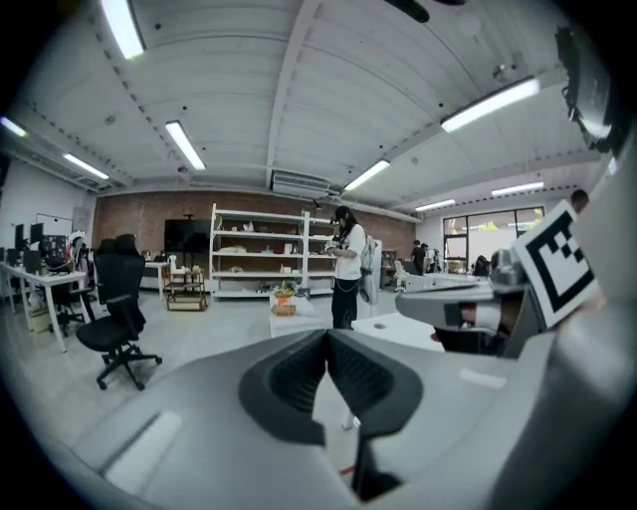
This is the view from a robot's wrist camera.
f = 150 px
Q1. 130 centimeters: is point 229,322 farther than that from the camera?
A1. yes

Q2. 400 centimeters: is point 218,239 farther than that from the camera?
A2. no

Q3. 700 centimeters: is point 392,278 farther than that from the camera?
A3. no

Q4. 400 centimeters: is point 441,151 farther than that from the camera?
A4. no

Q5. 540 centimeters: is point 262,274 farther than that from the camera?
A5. no

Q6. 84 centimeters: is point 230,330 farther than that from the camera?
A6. yes

